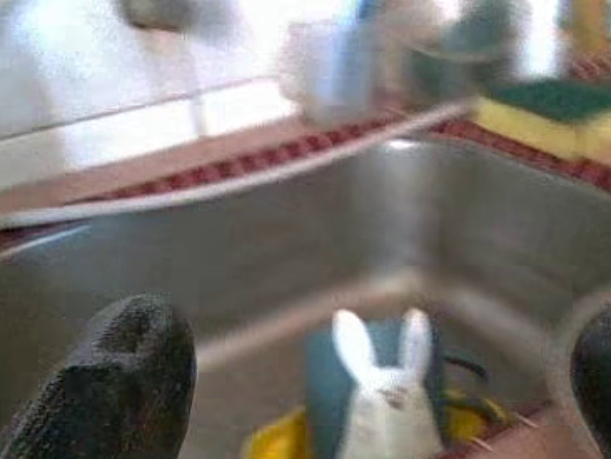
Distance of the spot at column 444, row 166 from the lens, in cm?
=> Estimated at 54 centimetres.
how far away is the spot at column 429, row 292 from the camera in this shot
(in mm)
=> That's 567 millimetres.
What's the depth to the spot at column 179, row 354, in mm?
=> It's 96 millimetres away.
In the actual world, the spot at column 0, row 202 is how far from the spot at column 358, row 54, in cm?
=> Close to 29 centimetres.
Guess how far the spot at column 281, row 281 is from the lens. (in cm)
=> Around 55 centimetres.
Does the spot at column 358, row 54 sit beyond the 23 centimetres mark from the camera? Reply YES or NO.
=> YES.
